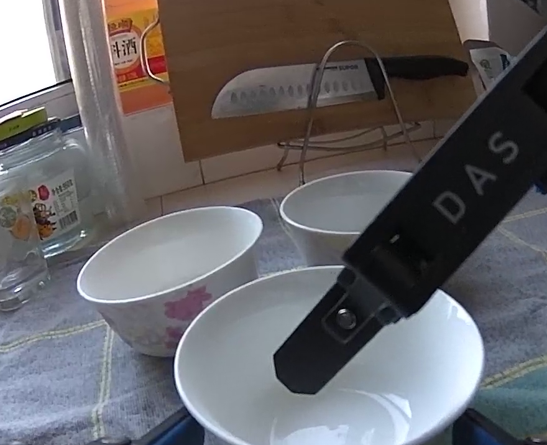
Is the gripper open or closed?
Can't tell; only one jaw is clearly visible
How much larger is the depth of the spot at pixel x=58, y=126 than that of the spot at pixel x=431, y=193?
about 37.6 cm
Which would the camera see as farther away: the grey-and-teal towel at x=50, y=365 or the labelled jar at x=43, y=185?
the labelled jar
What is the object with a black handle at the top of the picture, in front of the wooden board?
A kitchen knife
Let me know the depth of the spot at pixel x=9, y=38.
about 60.8 cm
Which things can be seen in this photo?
There are three white bowls, a knife, a wooden board, a wire rack, glass jars, an orange container with a label, a grey cloth and a black gripper part marked DAS.
